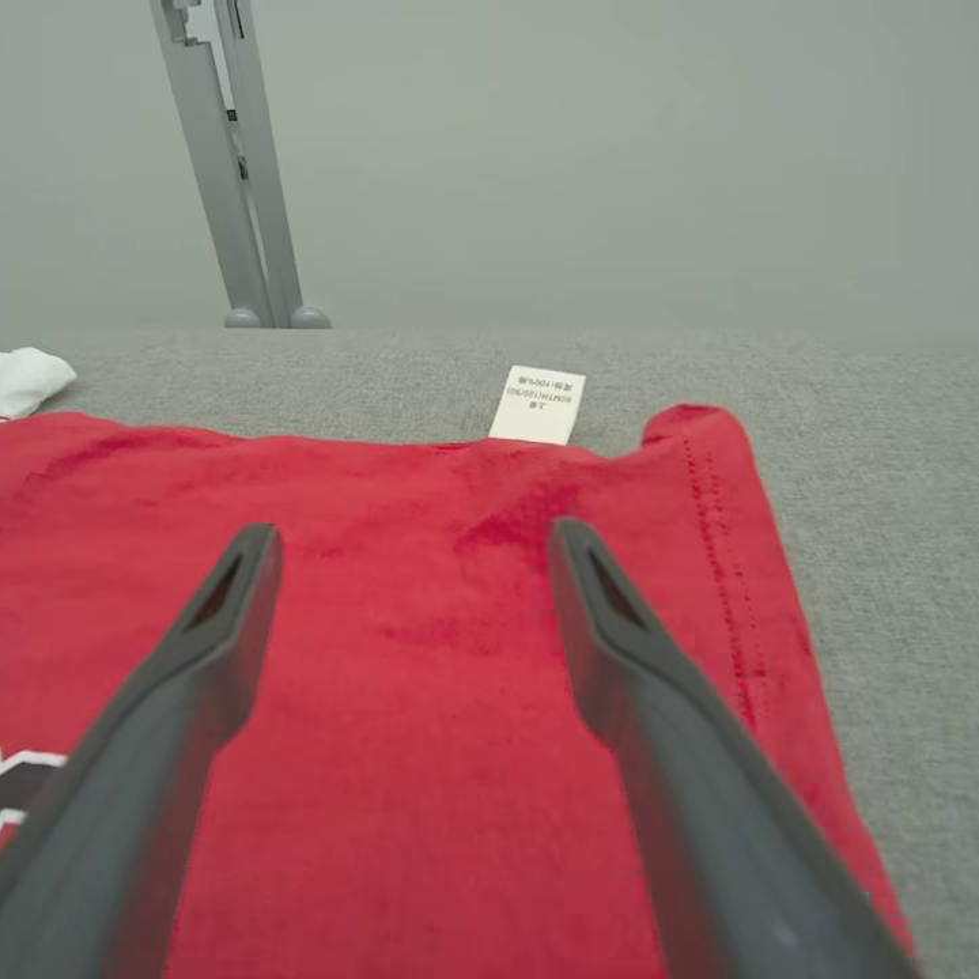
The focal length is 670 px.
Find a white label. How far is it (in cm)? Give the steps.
Pixel: (537, 404)
Edges: (499, 401), (579, 413)
Apparent span = sqrt((579 - 499)**2 + (413 - 401)**2) = 81 px
True span ~ 2.7 cm
Distance from the camera = focal length * true span / apparent span = 670 * 2.7 / 81 = 22.3 cm
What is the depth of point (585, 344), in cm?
30.8
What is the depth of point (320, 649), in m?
0.175
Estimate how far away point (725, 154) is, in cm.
51.5
